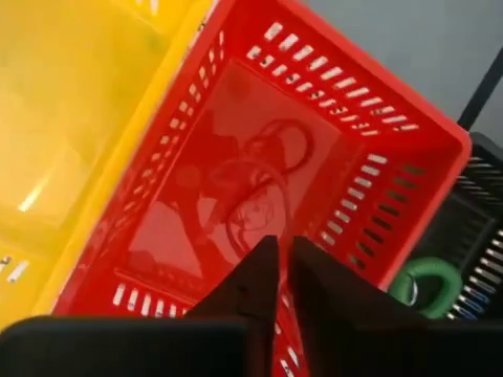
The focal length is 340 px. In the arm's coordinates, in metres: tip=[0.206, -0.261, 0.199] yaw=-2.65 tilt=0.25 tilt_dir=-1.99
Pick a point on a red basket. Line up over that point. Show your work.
Red basket: at (344, 137)
Spot straight below the gripper: (249, 196)
Offset right in the image ≈ 0.051 m
Offset up in the image ≈ 0.030 m
Image right, in the arm's axes = (cos(yaw), sin(yaw)) = (cos(-2.65), sin(-2.65)) = (-0.882, -0.472)
Image up, in the arm's axes = (-sin(yaw), cos(yaw)) = (0.472, -0.882)
Move = offset right · image right + offset up · image up = 0.051 · (-0.882, -0.472) + 0.030 · (0.472, -0.882) = (-0.031, -0.051) m
Goal = tip + move = (0.206, -0.261) + (-0.031, -0.051) = (0.175, -0.312) m
Length of the move = √((-0.031)² + (-0.051)²) = 0.060 m
Already lined up (within 0.02 m)? 0.060 ≥ 0.02, so no
